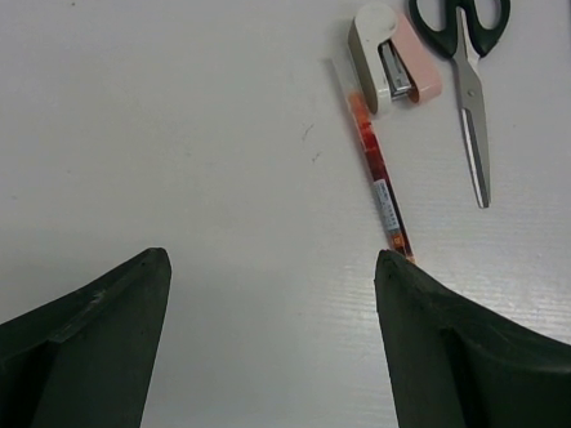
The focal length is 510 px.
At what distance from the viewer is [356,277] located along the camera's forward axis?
0.29 metres

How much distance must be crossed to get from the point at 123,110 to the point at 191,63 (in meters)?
0.05

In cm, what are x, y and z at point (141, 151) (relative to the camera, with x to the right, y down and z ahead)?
(-8.6, -3.8, 30.2)

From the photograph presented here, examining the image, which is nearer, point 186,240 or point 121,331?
point 121,331

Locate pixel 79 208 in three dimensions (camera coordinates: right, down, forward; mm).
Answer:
(-121, -3, 295)

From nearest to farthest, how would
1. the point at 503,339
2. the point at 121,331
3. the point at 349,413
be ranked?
the point at 503,339
the point at 121,331
the point at 349,413

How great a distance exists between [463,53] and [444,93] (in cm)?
2.8

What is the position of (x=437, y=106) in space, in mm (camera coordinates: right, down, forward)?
(94, -67, 310)

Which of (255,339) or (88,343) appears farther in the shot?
(255,339)

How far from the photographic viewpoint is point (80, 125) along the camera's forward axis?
0.997 feet

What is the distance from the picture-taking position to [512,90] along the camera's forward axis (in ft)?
1.02

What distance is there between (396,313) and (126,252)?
207mm

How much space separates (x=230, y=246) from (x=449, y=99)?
162mm

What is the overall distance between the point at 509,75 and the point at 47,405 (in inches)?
12.54

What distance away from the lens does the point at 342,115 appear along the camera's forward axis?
0.31 m

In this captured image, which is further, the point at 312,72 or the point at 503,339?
the point at 312,72

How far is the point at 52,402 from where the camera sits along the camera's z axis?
0.08m

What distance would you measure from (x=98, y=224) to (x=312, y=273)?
127 mm

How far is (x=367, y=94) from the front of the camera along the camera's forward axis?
0.977 feet

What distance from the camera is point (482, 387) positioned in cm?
6.8

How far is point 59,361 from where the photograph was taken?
0.08 meters

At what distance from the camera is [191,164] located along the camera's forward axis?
301 millimetres

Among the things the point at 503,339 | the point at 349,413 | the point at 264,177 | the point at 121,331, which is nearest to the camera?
the point at 503,339
